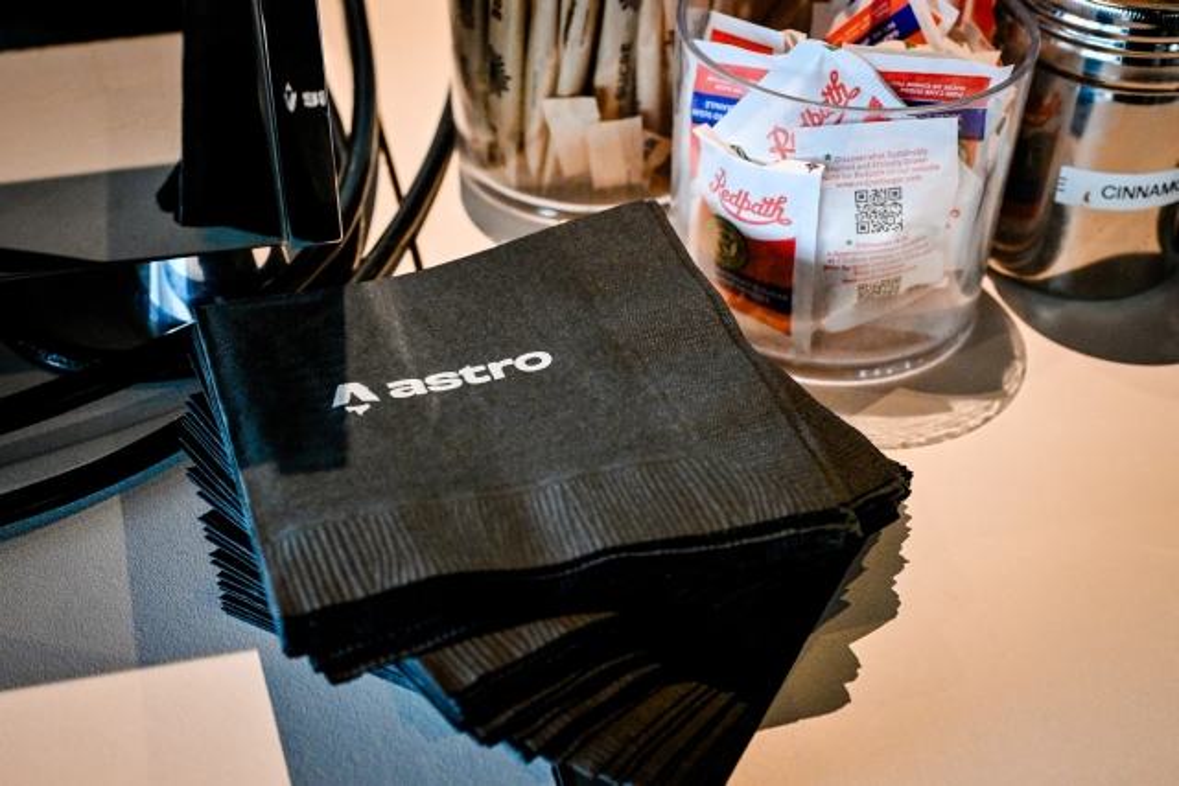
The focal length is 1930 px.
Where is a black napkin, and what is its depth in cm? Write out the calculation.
Position in the image: (507, 451)
Edges: (236, 462), (794, 418)
Span in pixels = √((794 - 236)² + (462 - 418)²) = 560 px
Actual span ≈ 12.2 cm
Depth = focal length × actual span / span in pixels = 1930 × 12.2 / 560 = 42.0 cm
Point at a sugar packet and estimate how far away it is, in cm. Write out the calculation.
Position in the image: (875, 221)
Edges: (807, 350), (912, 120)
Span in pixels = √((912 - 807)² + (350 - 120)²) = 253 px
Actual span ≈ 6.3 cm
Depth = focal length × actual span / span in pixels = 1930 × 6.3 / 253 = 48.1 cm
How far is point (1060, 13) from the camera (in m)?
0.496
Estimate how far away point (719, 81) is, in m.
0.476
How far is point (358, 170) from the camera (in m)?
0.560
